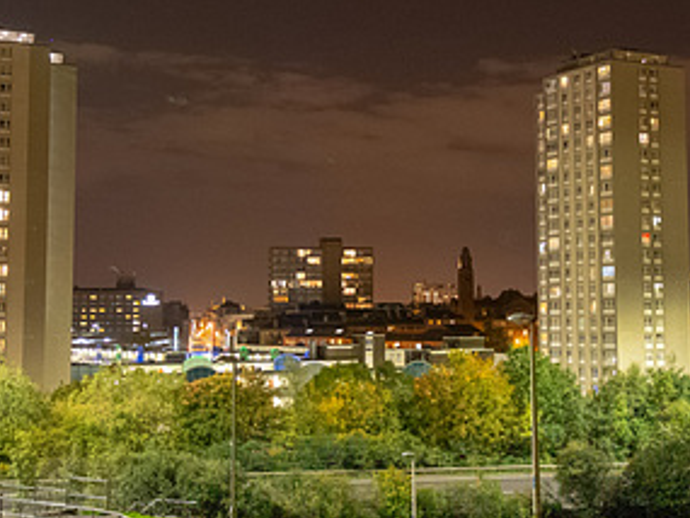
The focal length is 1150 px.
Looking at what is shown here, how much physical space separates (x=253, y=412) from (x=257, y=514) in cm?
2588

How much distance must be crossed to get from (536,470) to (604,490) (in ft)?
67.8

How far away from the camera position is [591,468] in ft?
146

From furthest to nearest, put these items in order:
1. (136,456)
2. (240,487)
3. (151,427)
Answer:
(151,427) > (136,456) > (240,487)

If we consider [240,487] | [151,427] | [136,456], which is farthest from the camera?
[151,427]

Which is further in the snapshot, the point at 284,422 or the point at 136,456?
the point at 284,422

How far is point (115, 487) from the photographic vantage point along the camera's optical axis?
48083 millimetres

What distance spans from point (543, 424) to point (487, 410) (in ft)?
11.8

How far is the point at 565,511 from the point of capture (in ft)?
147

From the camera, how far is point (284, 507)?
138 ft

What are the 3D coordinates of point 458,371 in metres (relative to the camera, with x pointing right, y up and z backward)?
(7.69, -7.57, -77.31)

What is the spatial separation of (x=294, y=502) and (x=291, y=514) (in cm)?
45

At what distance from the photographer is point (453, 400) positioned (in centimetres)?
7240

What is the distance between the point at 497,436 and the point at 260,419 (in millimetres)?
14512

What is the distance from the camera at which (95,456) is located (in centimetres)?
5694

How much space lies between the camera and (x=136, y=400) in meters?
67.8

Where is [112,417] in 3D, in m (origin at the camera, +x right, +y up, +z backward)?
(-12.75, -8.71, -64.42)

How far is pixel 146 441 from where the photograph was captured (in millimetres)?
58498

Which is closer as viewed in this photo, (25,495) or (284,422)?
(25,495)

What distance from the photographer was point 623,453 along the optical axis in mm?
61954

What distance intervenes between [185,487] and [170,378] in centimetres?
3459

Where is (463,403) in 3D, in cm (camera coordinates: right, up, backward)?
(746, -901, -7207)
